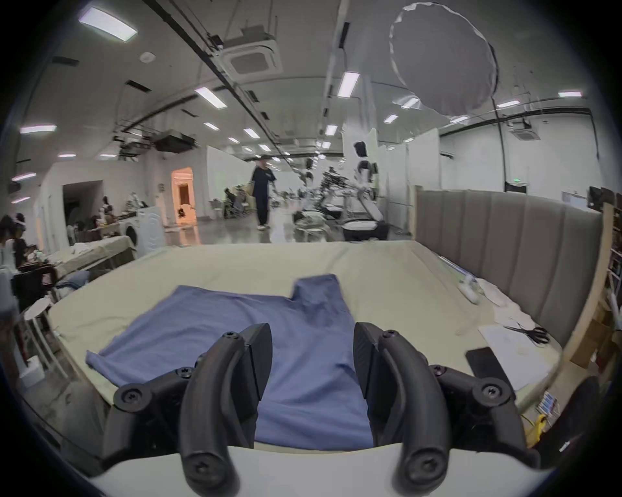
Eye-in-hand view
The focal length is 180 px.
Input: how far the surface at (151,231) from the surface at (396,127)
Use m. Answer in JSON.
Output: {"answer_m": 10.08}
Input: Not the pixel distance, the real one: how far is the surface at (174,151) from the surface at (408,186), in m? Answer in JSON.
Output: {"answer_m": 8.11}
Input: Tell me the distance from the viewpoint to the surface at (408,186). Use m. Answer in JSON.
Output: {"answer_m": 3.04}
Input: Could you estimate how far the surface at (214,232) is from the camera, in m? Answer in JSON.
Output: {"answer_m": 4.68}
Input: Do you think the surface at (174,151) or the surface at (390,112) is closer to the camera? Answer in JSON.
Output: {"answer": "surface at (174,151)"}
